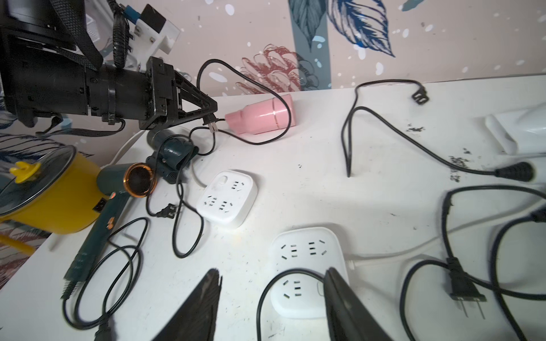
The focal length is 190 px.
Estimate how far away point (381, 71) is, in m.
0.464
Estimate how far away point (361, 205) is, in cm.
30.2
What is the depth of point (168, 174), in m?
0.439
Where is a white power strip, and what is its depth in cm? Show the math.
Pixel: (224, 204)
Edges: (214, 222), (241, 173)
Size in pixels = √((241 - 214)² + (222 - 173)²) = 56 px
Physical size ≈ 9.8 cm
Distance from the camera = focal length · physical size / size in pixels = 190 · 9.8 / 56 = 33.3 cm
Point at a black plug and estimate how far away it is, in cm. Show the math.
Pixel: (465, 291)
Edges: (452, 298), (473, 283)
Size in pixels = √((473 - 452)² + (298 - 283)²) = 26 px
Physical size ≈ 2.6 cm
Distance from the camera = focal length · physical size / size in pixels = 190 · 2.6 / 26 = 19.0 cm
